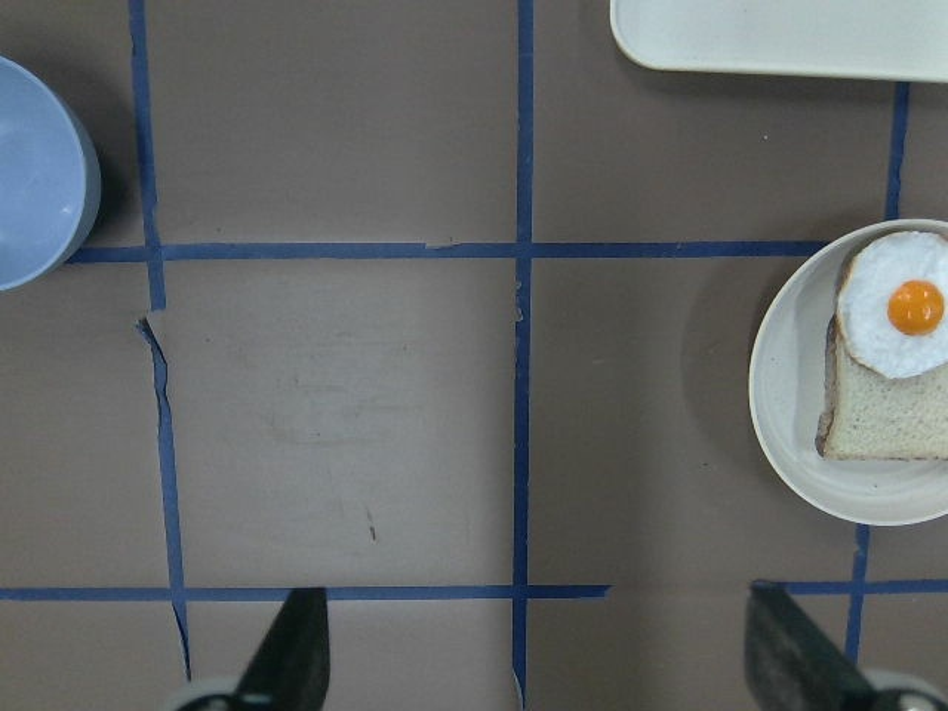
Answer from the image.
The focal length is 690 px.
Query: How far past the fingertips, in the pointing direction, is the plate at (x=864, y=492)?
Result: Roughly 302 millimetres.
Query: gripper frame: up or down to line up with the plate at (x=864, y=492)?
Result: Down.
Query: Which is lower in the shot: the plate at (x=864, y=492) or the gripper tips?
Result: The gripper tips.
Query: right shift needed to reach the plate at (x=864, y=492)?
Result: Yes.
